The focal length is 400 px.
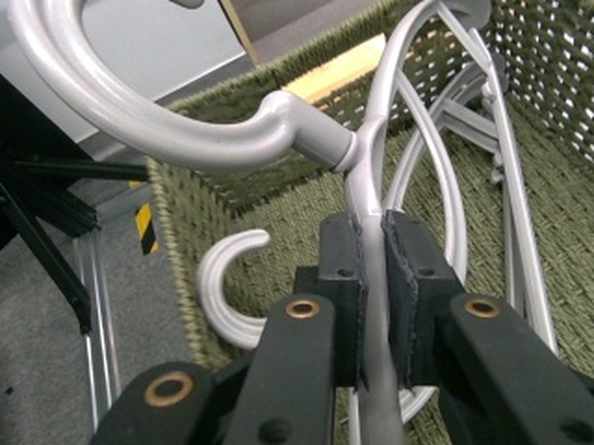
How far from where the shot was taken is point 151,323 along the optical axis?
3.454 feet

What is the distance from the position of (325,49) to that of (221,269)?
157mm

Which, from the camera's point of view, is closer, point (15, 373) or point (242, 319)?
point (242, 319)

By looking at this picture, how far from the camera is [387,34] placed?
0.26m

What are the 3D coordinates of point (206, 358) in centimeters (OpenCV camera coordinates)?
(-3.6, 5.6, 16.7)

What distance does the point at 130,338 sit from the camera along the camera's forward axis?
104.7 cm

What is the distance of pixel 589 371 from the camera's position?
0.21m

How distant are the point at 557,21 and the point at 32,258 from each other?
1461mm

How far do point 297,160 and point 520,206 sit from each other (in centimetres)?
16.8

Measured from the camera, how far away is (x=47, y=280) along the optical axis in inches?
48.43

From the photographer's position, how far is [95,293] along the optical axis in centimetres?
115.4

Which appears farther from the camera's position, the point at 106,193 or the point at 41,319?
the point at 106,193

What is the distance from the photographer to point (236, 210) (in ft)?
1.11

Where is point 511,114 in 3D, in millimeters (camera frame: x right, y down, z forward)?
(171, -87, 306)

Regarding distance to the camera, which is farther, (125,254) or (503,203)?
(125,254)

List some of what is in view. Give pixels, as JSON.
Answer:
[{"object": "silver hanger", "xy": [372, 167]}]

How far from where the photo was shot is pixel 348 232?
0.291 ft

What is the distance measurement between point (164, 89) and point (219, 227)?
1.18 metres
